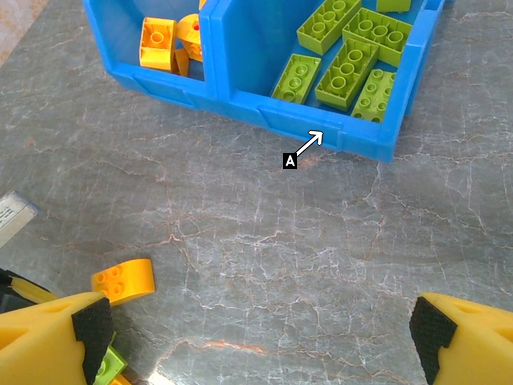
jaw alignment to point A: right 0.049 m, then up 0.003 m
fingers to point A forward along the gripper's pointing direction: 0.180 m
